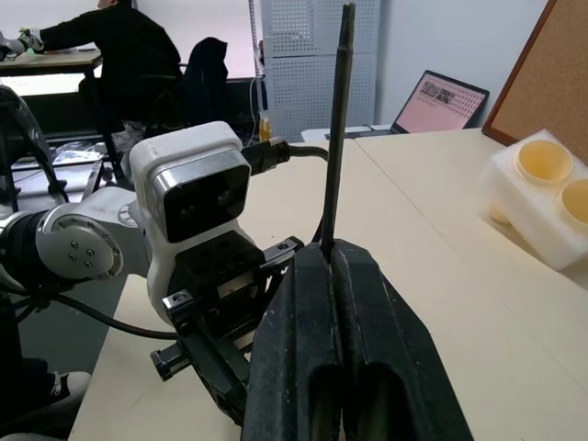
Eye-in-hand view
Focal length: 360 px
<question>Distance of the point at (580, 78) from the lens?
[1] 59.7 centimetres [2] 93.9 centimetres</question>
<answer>[1]</answer>
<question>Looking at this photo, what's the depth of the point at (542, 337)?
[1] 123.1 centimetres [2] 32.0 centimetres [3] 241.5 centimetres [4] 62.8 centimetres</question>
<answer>[2]</answer>
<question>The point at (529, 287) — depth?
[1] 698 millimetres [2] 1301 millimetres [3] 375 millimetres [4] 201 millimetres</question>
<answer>[3]</answer>
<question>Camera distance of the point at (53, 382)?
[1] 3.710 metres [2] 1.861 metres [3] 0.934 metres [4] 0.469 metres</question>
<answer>[3]</answer>
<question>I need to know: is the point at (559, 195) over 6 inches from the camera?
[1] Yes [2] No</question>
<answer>[1]</answer>
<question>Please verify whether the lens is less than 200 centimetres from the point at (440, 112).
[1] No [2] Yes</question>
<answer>[2]</answer>
